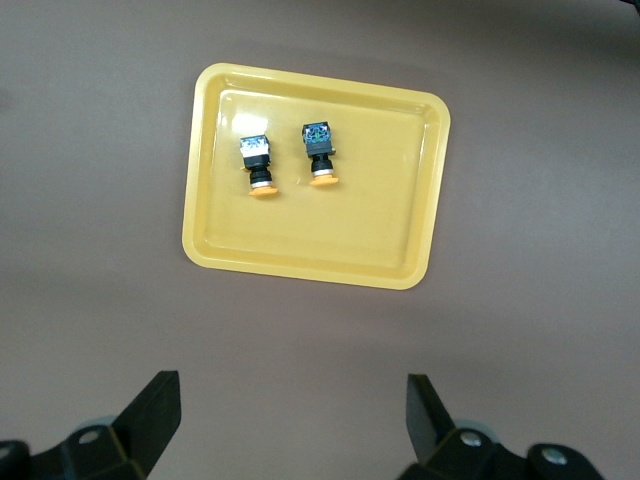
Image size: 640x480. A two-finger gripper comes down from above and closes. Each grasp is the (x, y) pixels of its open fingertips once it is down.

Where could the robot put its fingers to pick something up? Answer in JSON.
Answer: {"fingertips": [[239, 169], [279, 163]]}

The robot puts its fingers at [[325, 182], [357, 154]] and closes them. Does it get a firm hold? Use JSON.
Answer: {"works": false, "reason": "finger_hits_object"}

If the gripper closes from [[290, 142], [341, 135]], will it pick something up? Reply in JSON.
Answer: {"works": true}

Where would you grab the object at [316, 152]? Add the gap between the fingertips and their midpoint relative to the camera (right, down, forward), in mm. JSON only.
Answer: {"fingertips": [[300, 158], [340, 151]], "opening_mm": 56, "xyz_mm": [-3, -117, 526]}

